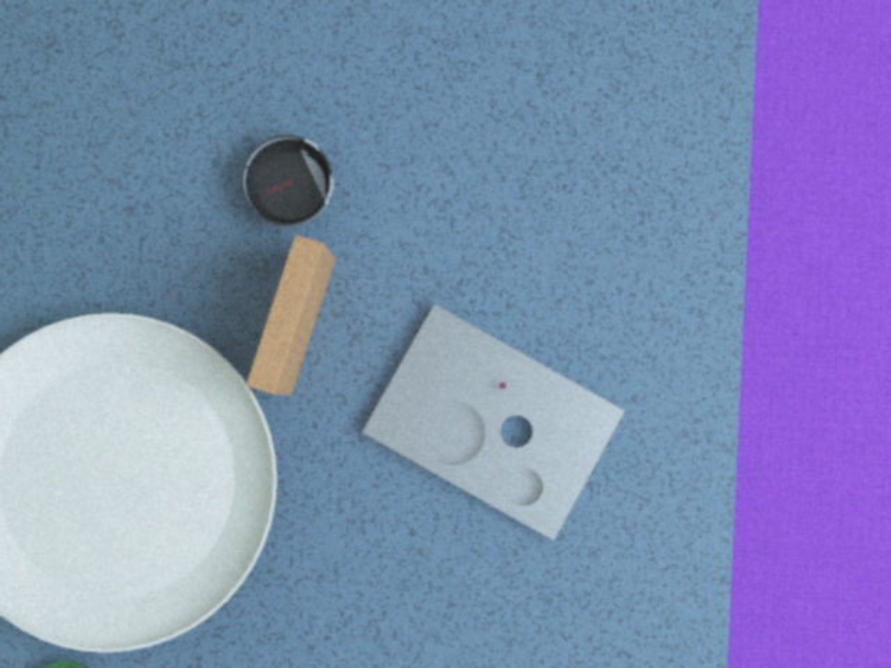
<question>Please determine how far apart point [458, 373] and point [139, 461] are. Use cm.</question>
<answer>21.6</answer>
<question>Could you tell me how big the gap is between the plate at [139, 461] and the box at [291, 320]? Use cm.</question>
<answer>0.6</answer>
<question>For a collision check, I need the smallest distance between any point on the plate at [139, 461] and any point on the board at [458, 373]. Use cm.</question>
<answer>5.8</answer>
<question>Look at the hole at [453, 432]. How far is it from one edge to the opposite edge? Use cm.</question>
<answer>4.2</answer>
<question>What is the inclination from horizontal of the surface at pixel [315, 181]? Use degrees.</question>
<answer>0</answer>
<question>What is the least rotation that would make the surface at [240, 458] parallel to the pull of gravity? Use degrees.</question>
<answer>69</answer>
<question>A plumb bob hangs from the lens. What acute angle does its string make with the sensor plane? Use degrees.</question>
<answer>87</answer>
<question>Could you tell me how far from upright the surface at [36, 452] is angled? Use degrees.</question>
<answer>90</answer>
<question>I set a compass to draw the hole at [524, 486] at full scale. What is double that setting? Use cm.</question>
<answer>2.4</answer>
